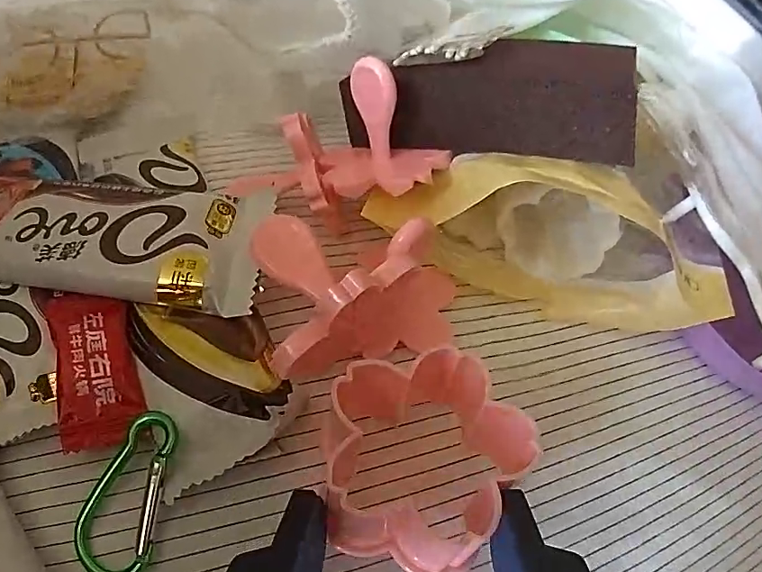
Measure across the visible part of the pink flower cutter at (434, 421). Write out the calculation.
True size ≈ 5.1 cm
Endpoints: (388, 554), (460, 350)
Size in the image = √((460 − 388)² + (554 − 350)²) = 216 px
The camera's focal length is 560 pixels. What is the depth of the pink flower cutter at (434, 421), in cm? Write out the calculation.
Depth = focal length × true size ÷ size in the image = 560 × 5.1 ÷ 216 = 13.2 cm
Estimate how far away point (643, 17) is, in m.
0.229
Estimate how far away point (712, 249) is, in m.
0.178
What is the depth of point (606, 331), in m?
0.190
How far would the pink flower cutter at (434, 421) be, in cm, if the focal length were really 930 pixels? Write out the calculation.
Depth = focal length × true size ÷ size in the image = 930 × 5.1 ÷ 216 = 22.0 cm
